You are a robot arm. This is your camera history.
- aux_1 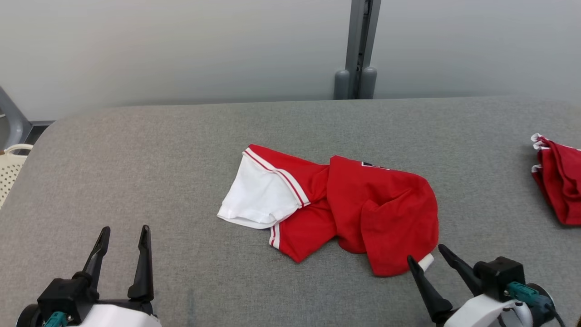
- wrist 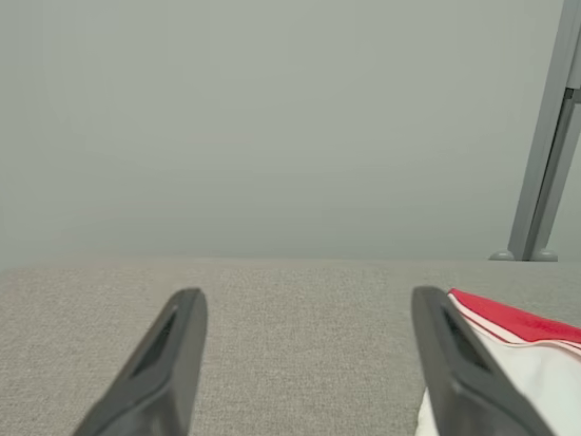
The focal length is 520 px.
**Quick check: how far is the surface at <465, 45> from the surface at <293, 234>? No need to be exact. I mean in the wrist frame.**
About 36 cm.

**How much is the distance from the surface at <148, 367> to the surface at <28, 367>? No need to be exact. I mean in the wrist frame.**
About 31 cm.

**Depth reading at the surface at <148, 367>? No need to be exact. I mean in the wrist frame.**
About 8 cm.

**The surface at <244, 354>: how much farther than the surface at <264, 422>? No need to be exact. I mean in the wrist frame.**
About 6 cm.

